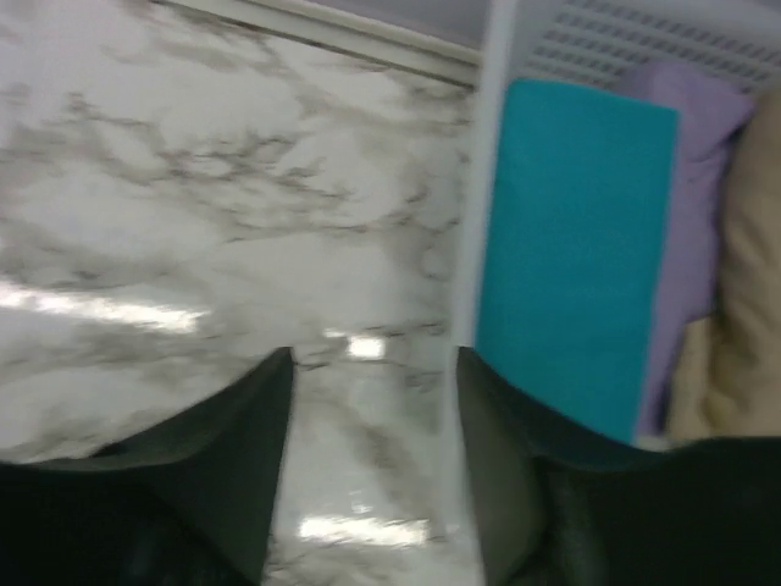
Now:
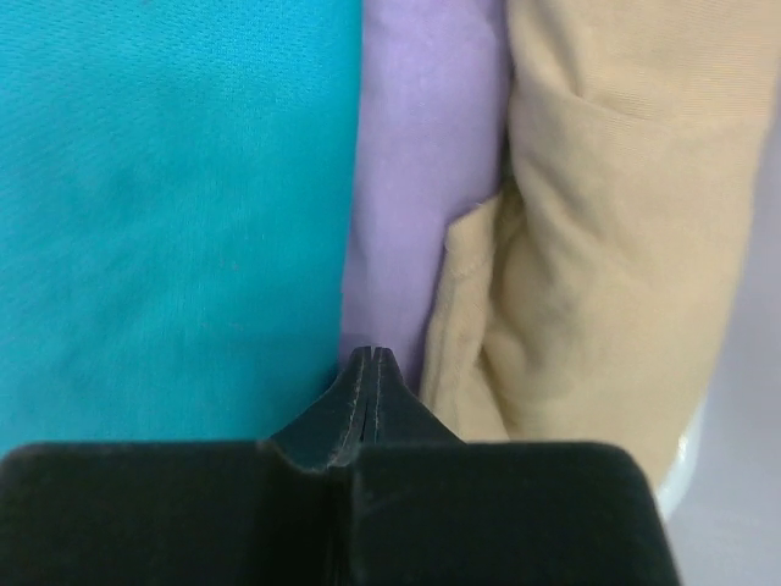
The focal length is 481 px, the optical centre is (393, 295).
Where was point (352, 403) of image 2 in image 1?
on the gripper
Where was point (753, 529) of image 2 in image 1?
out of view
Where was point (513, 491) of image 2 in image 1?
on the gripper
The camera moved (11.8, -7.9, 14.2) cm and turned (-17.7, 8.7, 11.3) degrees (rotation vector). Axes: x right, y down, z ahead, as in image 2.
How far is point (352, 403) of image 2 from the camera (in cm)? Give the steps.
In image 1: it moves with the camera, so can't triangulate
Depth by eye ≈ 10.0 cm
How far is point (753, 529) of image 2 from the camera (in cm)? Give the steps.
In image 1: out of view, so can't triangulate
Depth by eye ≈ 18.4 cm
